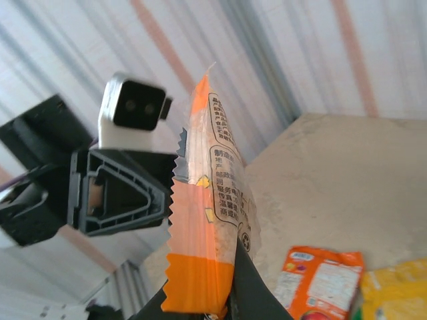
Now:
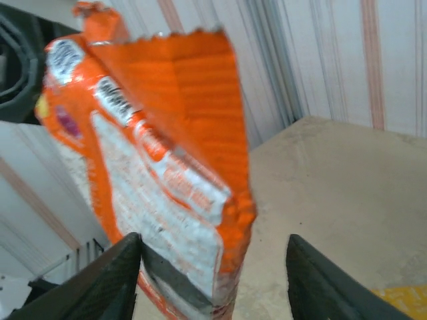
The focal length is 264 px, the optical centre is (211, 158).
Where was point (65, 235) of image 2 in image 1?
[102, 261]
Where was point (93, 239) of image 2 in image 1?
[127, 260]
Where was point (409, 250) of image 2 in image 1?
[414, 227]
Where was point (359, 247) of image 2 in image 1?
[369, 231]
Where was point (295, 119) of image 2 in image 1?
[294, 118]
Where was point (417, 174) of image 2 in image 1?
[413, 156]
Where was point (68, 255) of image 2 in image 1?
[107, 279]
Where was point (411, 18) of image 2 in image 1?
[381, 19]
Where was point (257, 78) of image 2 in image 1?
[252, 87]
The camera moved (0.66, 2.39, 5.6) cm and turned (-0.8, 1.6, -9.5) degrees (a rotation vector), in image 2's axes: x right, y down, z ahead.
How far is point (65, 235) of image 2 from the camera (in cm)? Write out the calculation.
Same point in image 1: (102, 261)
Lens distortion: small
Without the rotation = (102, 261) rotated by (0.8, -1.6, 9.5) degrees = (78, 238)
Disparity in x = 78 - 65 = 13 px
Pixels from centre = 78 - 211 = -133 px
Depth = (focal length · move right - pixels from centre · move ahead) / disparity = (264 · 0.66 - (-133) · 5.6) / 13 = (174.24 - (-744.8)) / 13 = 919.04 / 13 = 70.7 cm
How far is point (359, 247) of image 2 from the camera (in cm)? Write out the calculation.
Same point in image 1: (369, 231)
Lens distortion: small
Without the rotation = (369, 231) rotated by (0.8, -1.6, 9.5) degrees = (345, 250)
Disparity in x = 345 - 359 = -14 px
Pixels from centre = 345 - 211 = 134 px
Depth = (focal length · move right - pixels from centre · move ahead) / disparity = (264 · 0.66 - 134 · 5.6) / (-14) = (174.24 - 750.4) / (-14) = -576.16 / (-14) = 41.2 cm
